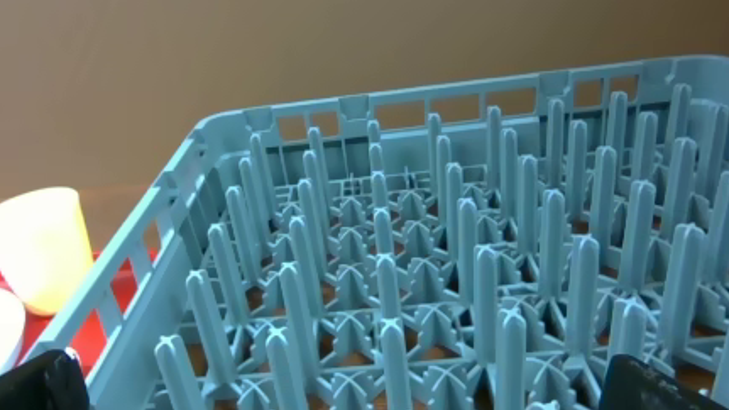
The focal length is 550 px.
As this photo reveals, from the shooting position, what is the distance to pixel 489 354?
33.2cm

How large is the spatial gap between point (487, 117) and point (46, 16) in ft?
1.567

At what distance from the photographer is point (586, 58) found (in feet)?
1.942

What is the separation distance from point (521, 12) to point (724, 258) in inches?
12.37

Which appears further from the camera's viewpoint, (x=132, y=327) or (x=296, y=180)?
(x=296, y=180)

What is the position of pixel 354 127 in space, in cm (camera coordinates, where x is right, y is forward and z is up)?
(-1.0, 52.5, 7.4)

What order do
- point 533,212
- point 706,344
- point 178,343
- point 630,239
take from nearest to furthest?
point 178,343 < point 706,344 < point 630,239 < point 533,212

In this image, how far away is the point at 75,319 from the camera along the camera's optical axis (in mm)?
265

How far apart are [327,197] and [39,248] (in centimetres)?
23.9

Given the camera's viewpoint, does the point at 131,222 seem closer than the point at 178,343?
No

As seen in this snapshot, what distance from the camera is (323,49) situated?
1.916ft

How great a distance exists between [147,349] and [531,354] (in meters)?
0.229

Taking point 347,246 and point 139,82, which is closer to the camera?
point 347,246

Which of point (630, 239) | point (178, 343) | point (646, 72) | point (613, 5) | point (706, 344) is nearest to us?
point (178, 343)

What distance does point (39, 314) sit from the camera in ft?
1.367

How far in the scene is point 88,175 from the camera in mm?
645

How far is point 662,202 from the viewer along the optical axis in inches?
19.04

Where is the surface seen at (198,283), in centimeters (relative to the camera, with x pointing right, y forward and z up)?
(-9.5, 31.3, -4.5)

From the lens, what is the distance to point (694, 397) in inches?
3.09

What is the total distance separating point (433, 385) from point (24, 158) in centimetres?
57.2

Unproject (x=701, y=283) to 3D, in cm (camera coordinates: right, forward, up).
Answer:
(22.6, 38.1, -5.2)

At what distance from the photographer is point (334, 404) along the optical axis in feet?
1.040

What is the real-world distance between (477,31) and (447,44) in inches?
1.35
